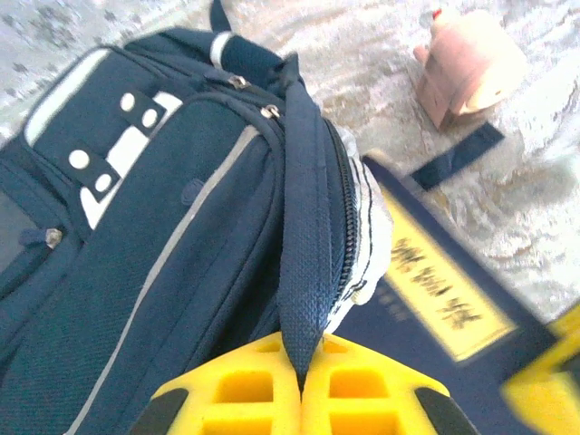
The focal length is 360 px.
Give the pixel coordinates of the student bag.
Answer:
(182, 255)

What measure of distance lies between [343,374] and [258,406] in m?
0.019

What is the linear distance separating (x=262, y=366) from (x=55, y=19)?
0.467 meters

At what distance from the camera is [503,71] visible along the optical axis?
0.887 ft

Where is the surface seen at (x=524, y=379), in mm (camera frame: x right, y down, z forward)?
(95, 67, 146)

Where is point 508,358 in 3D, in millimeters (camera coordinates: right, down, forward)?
(97, 63, 158)

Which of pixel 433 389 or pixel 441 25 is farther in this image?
pixel 441 25

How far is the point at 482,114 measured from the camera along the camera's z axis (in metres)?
0.345

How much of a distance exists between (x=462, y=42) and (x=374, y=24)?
0.478 feet

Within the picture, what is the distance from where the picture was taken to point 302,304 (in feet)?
0.246

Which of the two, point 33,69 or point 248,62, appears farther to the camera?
point 33,69

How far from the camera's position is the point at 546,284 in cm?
29.6

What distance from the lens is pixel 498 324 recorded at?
0.537 ft

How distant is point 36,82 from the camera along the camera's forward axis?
413 millimetres

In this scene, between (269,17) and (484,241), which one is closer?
(484,241)

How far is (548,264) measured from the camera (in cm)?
30.1

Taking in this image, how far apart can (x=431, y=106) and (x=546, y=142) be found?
114 mm

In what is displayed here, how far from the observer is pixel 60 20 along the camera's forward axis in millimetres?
383
